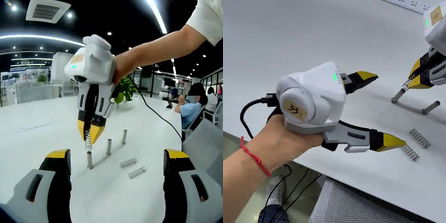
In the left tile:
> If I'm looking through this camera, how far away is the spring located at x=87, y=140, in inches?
Maybe 7.9 inches.
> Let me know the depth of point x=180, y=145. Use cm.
That's 34.9 centimeters.
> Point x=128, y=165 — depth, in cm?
I'd say 26.1 centimeters.
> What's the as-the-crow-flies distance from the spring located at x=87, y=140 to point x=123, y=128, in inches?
12.6 inches
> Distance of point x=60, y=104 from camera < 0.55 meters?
no
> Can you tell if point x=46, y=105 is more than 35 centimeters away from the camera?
yes
